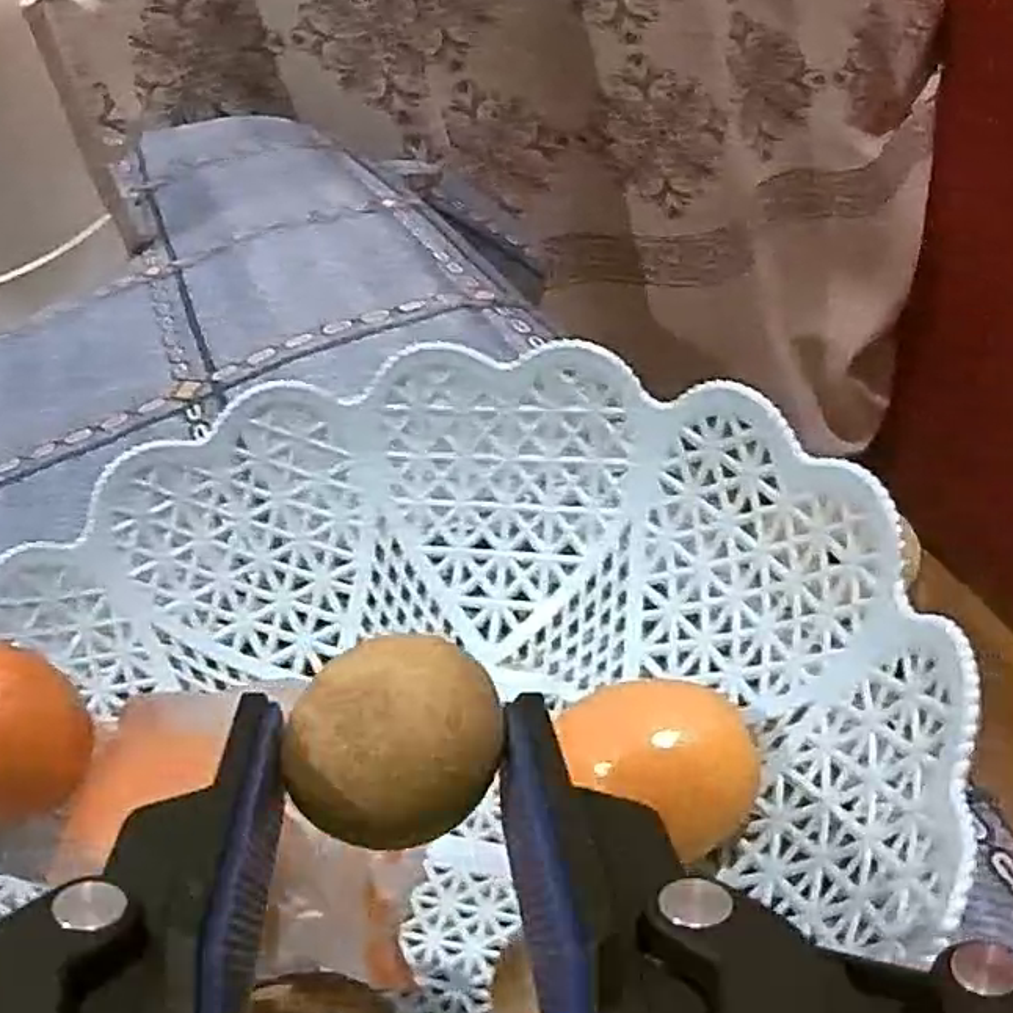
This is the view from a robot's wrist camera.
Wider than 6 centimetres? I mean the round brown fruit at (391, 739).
nope
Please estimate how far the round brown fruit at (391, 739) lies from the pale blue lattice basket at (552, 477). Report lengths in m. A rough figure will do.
0.14 metres
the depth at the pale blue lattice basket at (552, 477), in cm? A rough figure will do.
23 centimetres
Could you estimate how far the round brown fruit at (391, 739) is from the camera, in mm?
110 millimetres
